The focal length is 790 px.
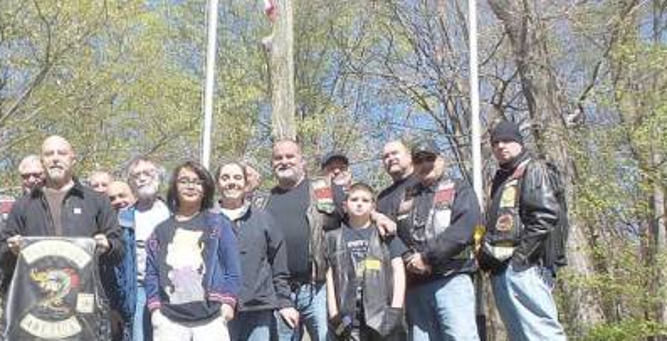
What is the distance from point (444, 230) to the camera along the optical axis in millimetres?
6308

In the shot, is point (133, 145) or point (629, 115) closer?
point (629, 115)

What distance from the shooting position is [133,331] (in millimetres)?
5894

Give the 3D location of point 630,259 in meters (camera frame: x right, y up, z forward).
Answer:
(4.61, -1.42, 13.20)

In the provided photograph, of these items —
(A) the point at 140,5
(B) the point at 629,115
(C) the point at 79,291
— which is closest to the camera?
(C) the point at 79,291

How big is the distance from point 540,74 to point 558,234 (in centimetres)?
738

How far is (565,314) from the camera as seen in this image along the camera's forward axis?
13.4m

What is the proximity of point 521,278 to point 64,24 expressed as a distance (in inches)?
544

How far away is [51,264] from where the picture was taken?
16.7 feet

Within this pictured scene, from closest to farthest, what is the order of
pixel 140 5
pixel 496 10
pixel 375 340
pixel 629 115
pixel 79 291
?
pixel 79 291, pixel 375 340, pixel 496 10, pixel 629 115, pixel 140 5

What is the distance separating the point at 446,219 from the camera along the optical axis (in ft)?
21.1

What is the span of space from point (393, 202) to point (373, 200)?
235mm

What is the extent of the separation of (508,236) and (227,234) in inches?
85.5

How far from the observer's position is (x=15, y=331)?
493 cm

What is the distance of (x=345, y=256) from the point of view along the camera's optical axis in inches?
243

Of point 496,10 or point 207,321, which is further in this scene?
point 496,10

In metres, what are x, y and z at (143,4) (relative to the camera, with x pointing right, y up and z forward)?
(-4.56, 4.00, 18.87)

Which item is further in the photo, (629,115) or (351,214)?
(629,115)

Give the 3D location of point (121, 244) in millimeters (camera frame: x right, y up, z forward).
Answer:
(-1508, -524, 5501)

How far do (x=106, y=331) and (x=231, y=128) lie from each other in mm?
16259

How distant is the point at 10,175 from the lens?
59.7 feet

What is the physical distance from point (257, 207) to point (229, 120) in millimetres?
15161

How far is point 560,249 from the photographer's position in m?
6.24
